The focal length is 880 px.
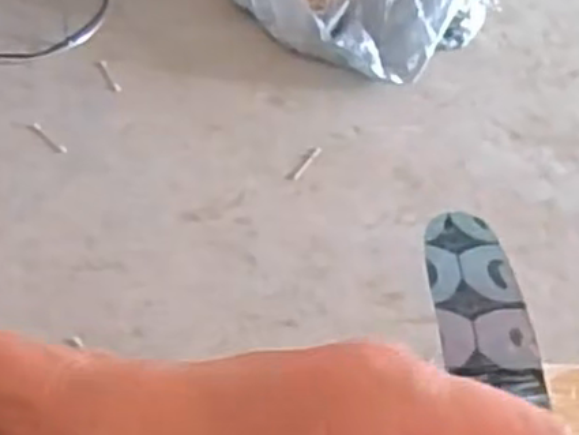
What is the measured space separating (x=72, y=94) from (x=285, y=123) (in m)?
0.336

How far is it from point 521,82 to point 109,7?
718 millimetres

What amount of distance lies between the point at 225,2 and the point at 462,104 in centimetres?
46.1

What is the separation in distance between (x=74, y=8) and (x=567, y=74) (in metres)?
0.857

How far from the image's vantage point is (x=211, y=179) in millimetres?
1294

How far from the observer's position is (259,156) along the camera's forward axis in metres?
1.331

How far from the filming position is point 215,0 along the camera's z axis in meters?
1.561

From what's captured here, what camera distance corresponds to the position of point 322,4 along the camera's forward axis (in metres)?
1.520

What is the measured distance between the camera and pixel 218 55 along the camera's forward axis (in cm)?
147.1

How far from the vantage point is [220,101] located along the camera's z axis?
4.526 feet

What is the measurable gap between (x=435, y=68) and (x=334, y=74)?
0.572ft

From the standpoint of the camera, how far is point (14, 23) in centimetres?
144.0

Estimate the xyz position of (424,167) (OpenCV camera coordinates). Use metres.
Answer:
(0.208, -0.080, 1.371)

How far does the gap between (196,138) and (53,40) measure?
0.313 m

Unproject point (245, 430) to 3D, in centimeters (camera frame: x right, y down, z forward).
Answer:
(-1.0, 4.9, 21.0)

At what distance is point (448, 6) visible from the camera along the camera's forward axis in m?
1.491

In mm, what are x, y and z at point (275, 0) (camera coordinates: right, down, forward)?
(-24, -371, 1477)

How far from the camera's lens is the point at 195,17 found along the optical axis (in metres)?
1.530
